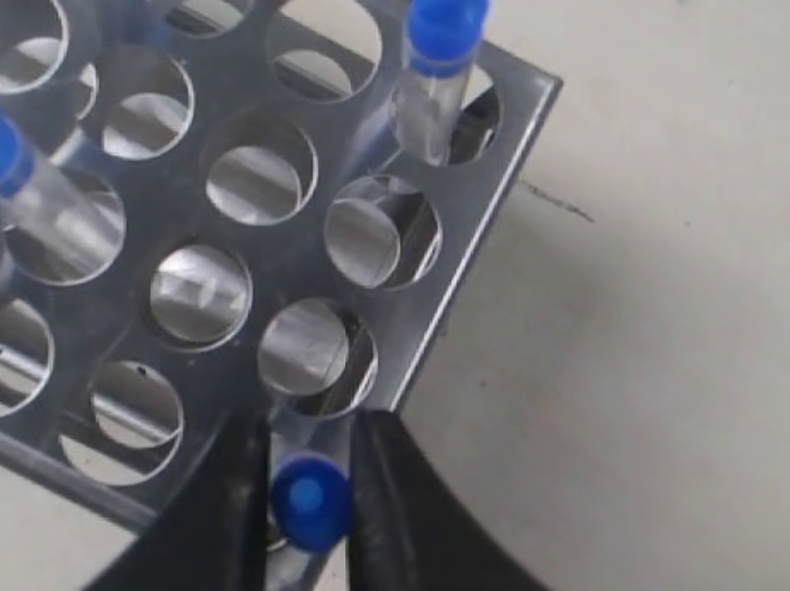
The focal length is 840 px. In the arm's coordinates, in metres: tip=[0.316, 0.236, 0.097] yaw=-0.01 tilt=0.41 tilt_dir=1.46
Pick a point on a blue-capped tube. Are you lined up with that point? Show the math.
Blue-capped tube: pixel (312, 503)
Where the gripper would land: (312, 471)
Offset right in the image ≈ -0.001 m
Offset up in the image ≈ -0.001 m
Image right, in the arm's axes = (cos(yaw), sin(yaw)) = (cos(-0.01), sin(-0.01)) = (1.000, -0.010)
Image up, in the arm's axes = (-sin(yaw), cos(yaw)) = (0.010, 1.000)
Move = offset right * image right + offset up * image up = -0.001 * (1.000, -0.010) + (-0.001) * (0.010, 1.000) = (-0.001, -0.001) m
Target = tip + move = (0.316, 0.236) + (-0.001, -0.001) = (0.315, 0.235) m
Distance to move = sqrt((-0.001)^2 + (-0.001)^2) = 0.001 m
Lined up (within 0.02 m)? 0.001 < 0.02, so yes
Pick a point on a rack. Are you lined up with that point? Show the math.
Rack: pixel (200, 19)
Where the gripper would land: (312, 471)
Offset right in the image ≈ -0.021 m
Offset up in the image ≈ 0.078 m
Image right, in the arm's axes = (cos(yaw), sin(yaw)) = (cos(-0.01), sin(-0.01)) = (1.000, -0.010)
Image up, in the arm's axes = (-sin(yaw), cos(yaw)) = (0.010, 1.000)
Move = offset right * image right + offset up * image up = -0.021 * (1.000, -0.010) + 0.078 * (0.010, 1.000) = (-0.020, 0.078) m
Target = tip + move = (0.316, 0.236) + (-0.020, 0.078) = (0.296, 0.314) m
Distance to move = sqrt((-0.020)^2 + 0.078^2) = 0.081 m
Lined up (within 0.02 m)? 0.081 >= 0.02, so no
